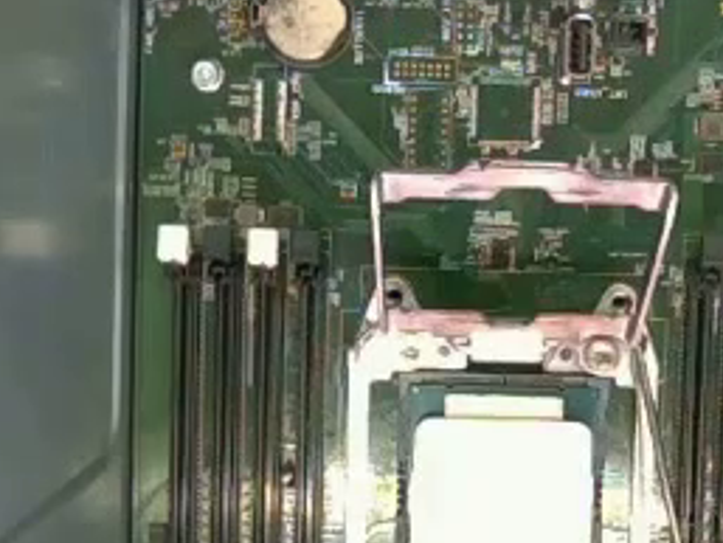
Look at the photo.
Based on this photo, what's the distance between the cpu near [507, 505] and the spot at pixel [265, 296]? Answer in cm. About 7.8 cm apart.
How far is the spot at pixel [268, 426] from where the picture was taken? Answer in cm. Around 28.1 cm.
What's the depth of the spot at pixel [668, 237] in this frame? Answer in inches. It's about 10.5 in away.
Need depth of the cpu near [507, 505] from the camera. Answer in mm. It's about 271 mm away.
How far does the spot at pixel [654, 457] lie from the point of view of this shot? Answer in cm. Approximately 27.4 cm.
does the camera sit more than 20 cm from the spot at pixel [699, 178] yes
